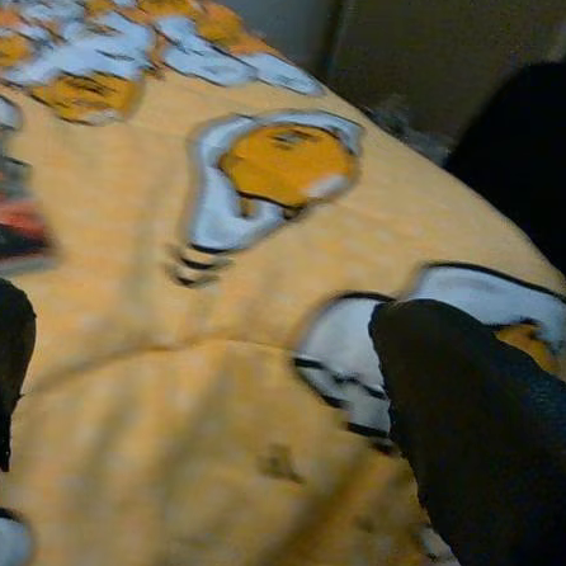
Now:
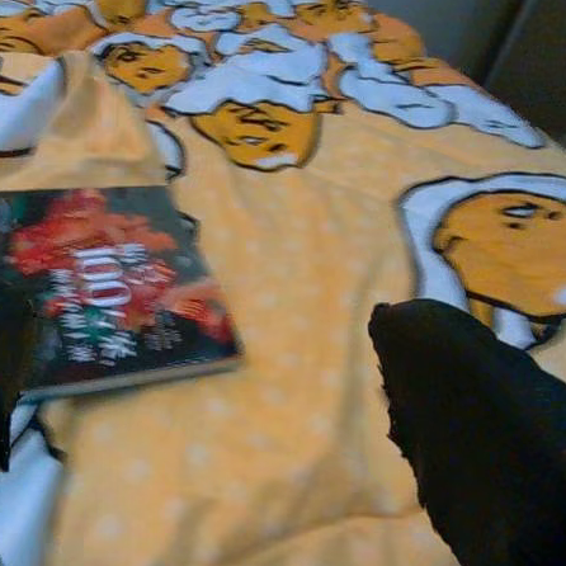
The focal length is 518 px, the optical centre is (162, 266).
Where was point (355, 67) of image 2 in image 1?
[179, 43]
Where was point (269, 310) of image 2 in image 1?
[80, 219]
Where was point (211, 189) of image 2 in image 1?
[40, 140]
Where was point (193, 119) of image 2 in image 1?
[32, 90]
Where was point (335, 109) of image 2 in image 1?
[157, 76]
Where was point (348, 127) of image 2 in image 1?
[165, 88]
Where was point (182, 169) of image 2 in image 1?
[16, 127]
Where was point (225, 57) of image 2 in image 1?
[67, 41]
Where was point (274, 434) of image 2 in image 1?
[76, 299]
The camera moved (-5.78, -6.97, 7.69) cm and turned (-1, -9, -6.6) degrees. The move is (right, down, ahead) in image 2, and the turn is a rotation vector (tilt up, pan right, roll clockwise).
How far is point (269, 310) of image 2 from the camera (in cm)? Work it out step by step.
Match in image 1: (80, 219)
Lens distortion: small
Corrected for the turn = (80, 219) rotated by (1, 9, 6.6) degrees = (168, 206)
Parallax in y = 206 - 310 = -104 px
Pixels from centre = 206 - 266 = -60 px
Depth = (focal length * move down - pixels from centre * move ahead) / parallax = (518 * (-6.97) - (-60) * 7.69) / (-104) = (-3610.46 - (-461.4)) / (-104) = -3149.06 / (-104) = 30.3 cm
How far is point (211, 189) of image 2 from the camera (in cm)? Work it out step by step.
Match in image 1: (40, 140)
Lens distortion: small
Corrected for the turn = (40, 140) rotated by (1, 9, 6.6) degrees = (138, 125)
Parallax in x = 138 - 211 = -73 px
Pixels from centre = 138 - 162 = -24 px
Depth = (focal length * move right - pixels from centre * move ahead) / parallax = (518 * (-5.78) - (-24) * 7.69) / (-73) = (-2994.04 - (-184.56)) / (-73) = -2809.48 / (-73) = 38.5 cm
